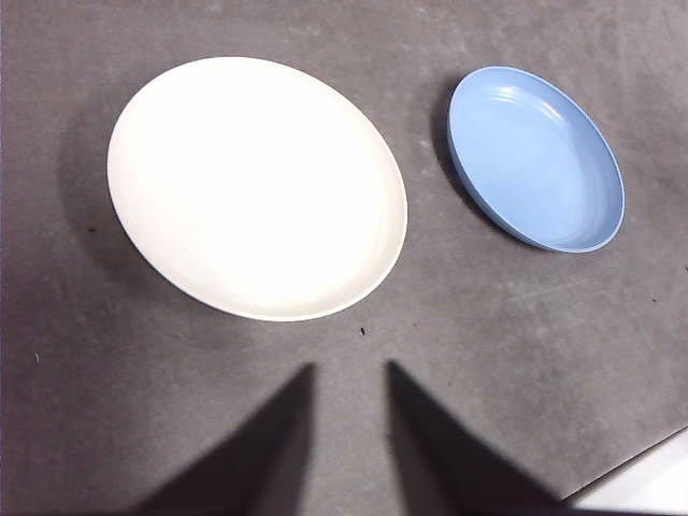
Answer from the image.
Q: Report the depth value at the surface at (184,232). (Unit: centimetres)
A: 31.1
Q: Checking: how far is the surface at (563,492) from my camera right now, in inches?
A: 13.9
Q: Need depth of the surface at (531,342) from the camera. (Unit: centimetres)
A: 39.8
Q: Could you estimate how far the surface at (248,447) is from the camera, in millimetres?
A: 82
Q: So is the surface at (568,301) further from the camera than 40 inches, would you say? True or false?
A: False
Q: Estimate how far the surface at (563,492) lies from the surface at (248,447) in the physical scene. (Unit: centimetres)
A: 34.9
